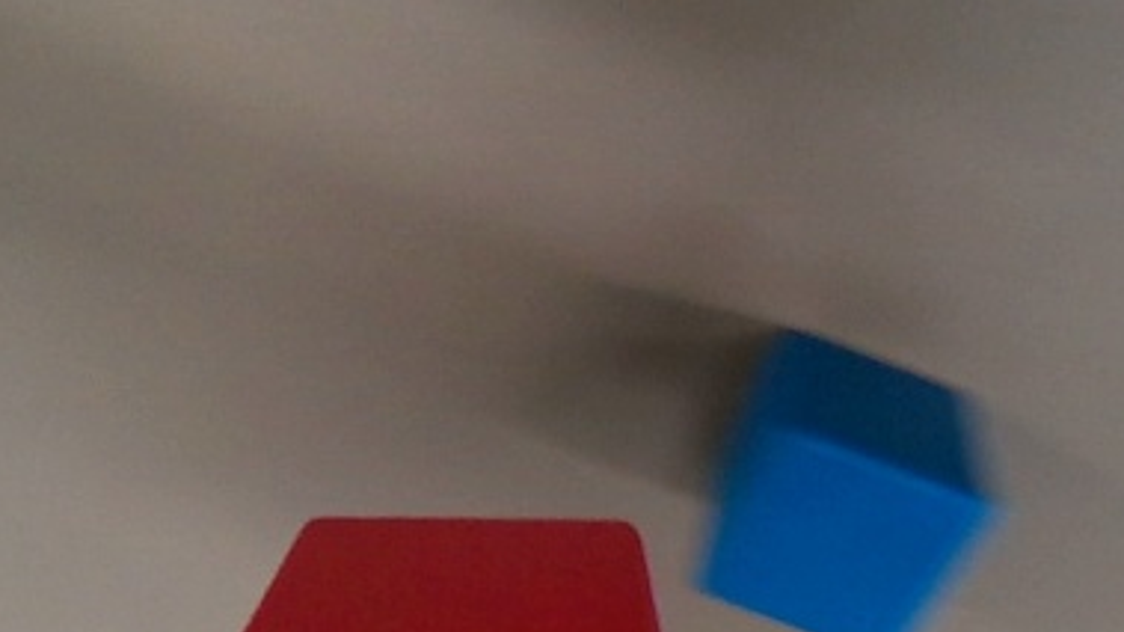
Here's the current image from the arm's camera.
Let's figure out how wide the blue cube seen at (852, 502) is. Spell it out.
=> five centimetres
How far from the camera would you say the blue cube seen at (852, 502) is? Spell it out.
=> twenty-four centimetres
